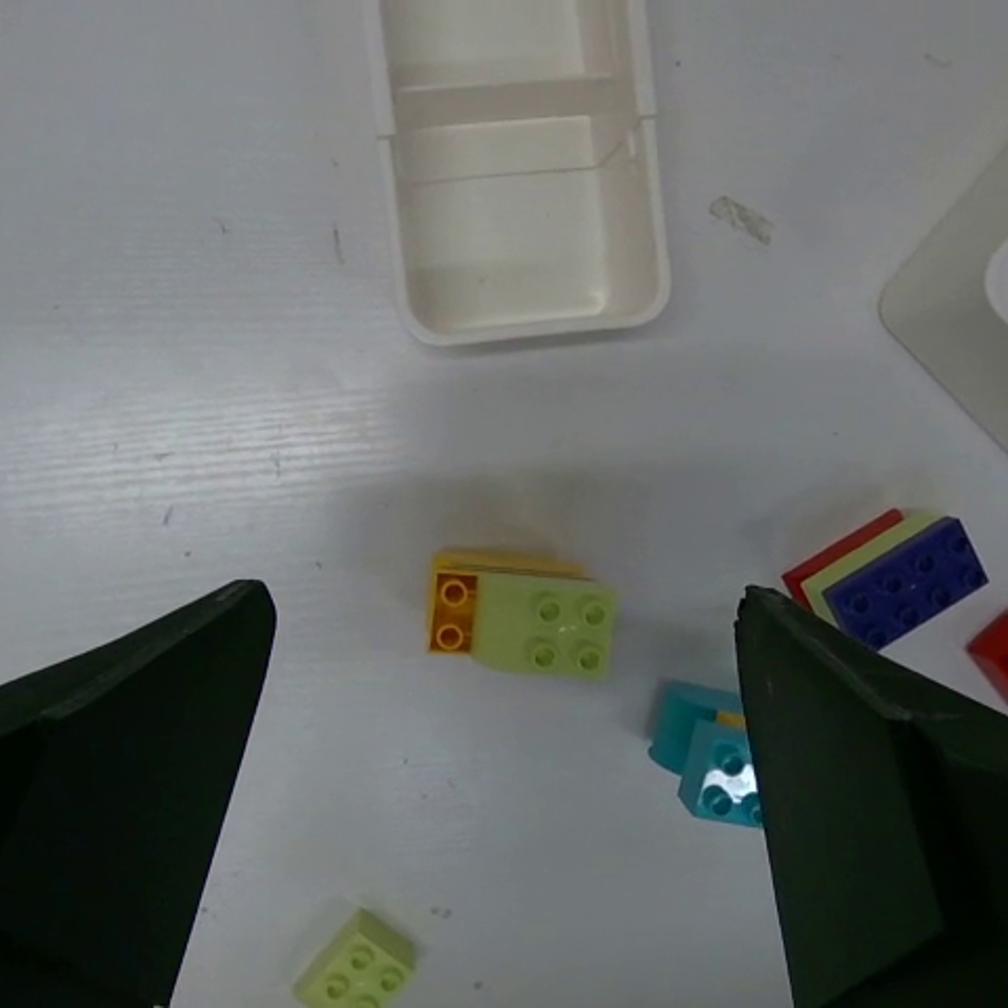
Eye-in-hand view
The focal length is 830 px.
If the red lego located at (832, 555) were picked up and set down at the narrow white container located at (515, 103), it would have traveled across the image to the left.
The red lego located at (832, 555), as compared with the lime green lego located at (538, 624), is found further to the right in the image.
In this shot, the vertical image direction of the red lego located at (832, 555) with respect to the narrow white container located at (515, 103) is down.
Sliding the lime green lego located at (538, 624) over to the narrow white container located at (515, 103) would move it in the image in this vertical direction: up.
